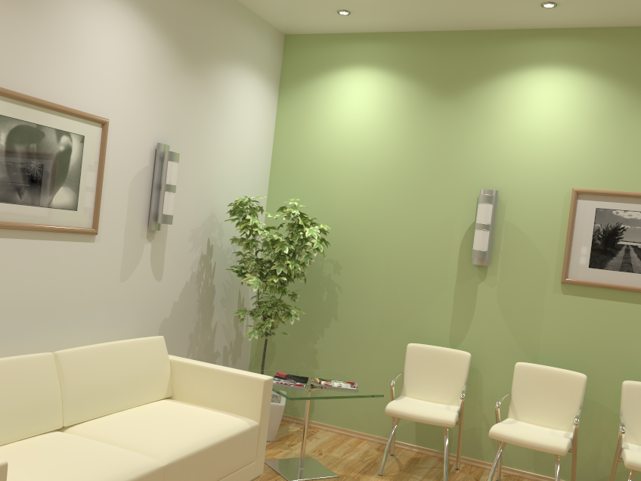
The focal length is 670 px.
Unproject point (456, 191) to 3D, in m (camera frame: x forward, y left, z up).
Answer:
(5.28, -1.07, 0.38)

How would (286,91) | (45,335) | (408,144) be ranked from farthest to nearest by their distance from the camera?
1. (286,91)
2. (408,144)
3. (45,335)

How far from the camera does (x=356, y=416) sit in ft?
18.2

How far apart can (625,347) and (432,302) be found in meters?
1.41

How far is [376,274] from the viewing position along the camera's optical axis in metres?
5.51

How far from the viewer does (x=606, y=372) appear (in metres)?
4.79

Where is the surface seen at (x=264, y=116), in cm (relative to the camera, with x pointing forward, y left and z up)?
(576, 48, 106)

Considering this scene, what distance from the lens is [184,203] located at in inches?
190

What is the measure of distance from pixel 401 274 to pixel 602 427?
1846mm

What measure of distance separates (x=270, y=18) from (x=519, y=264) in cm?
281

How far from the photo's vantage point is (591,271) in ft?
15.9

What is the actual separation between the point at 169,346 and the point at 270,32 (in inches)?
108

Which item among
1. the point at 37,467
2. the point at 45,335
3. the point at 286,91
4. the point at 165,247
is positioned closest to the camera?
the point at 37,467

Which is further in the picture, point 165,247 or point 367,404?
point 367,404

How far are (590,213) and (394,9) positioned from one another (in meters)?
2.07

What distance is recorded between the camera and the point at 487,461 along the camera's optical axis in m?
5.10

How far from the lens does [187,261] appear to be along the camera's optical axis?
16.2 feet

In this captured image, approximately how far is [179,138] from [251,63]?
1140 mm

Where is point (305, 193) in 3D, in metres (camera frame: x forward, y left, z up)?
(5.80, 0.13, 0.40)

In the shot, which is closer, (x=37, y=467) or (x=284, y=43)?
(x=37, y=467)

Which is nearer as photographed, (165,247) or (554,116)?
(165,247)

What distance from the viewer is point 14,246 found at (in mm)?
3494

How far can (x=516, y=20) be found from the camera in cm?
495
